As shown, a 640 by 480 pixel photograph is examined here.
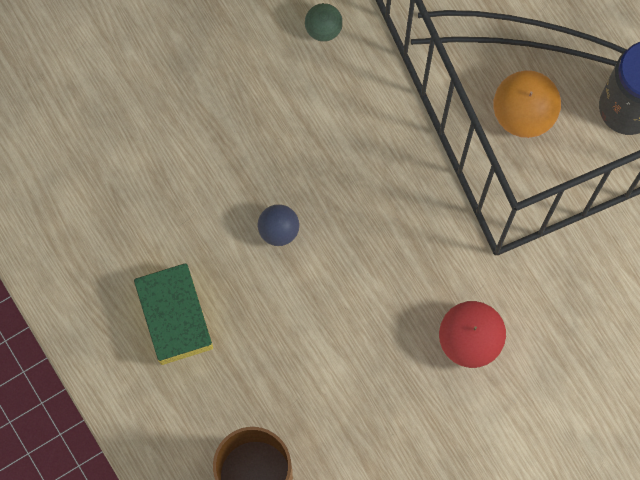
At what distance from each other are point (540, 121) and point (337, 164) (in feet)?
0.704

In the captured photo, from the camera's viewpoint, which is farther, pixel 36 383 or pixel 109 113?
pixel 36 383

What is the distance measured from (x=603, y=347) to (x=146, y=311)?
1.524 feet

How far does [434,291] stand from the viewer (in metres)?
2.065

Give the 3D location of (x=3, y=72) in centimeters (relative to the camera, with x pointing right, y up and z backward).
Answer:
(-33.1, 17.5, -211.4)

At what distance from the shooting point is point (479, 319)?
1998mm

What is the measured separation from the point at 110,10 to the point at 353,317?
41.5 cm

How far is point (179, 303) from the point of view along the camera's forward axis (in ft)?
6.650

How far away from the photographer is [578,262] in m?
2.072

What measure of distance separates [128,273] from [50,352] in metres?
0.113

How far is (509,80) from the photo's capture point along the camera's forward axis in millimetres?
2058

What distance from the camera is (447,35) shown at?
83.57 inches

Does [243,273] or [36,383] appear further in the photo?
[36,383]

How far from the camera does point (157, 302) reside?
2.027 metres

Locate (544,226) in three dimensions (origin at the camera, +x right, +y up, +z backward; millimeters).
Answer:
(225, 14, -2029)

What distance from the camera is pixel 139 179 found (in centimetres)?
209.0
